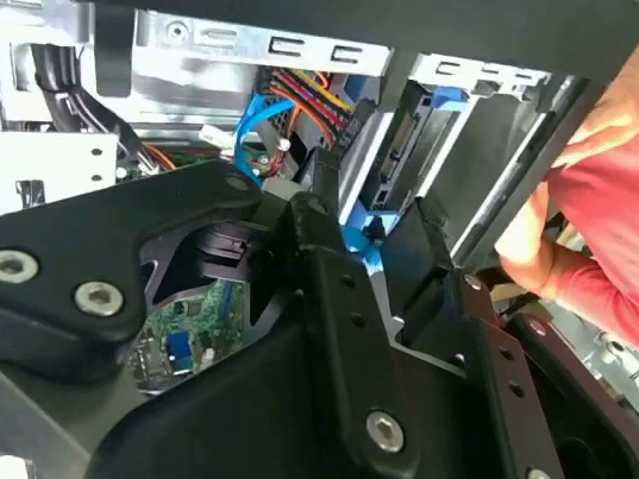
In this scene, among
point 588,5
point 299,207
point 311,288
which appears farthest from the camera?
point 588,5

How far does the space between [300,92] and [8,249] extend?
126 millimetres

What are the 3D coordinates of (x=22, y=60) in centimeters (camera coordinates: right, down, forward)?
(-13.5, -8.2, 21.4)

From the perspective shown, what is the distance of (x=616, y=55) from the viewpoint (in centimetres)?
20.8

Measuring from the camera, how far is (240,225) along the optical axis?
0.364 ft

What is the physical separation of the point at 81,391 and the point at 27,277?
1.8 centimetres

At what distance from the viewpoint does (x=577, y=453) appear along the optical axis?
0.319ft

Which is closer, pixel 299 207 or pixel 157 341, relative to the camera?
pixel 299 207

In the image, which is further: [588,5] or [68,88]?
[588,5]

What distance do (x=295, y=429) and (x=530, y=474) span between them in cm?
3.6

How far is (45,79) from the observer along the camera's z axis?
14.7 centimetres

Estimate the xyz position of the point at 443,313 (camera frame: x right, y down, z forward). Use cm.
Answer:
(3.1, 1.8, 11.6)

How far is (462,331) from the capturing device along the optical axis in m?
0.10

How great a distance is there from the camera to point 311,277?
92 millimetres

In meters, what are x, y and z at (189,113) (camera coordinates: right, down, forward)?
(-0.092, -0.090, 0.335)

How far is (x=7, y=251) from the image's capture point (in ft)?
0.22

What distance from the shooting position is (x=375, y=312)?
0.288 feet

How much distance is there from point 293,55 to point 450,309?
9.0 centimetres

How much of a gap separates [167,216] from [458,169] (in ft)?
0.81

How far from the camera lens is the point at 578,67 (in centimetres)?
20.2

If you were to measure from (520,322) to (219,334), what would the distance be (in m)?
0.43

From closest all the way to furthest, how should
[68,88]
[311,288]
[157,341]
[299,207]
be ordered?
[311,288], [299,207], [68,88], [157,341]

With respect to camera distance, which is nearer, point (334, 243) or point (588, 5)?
point (334, 243)
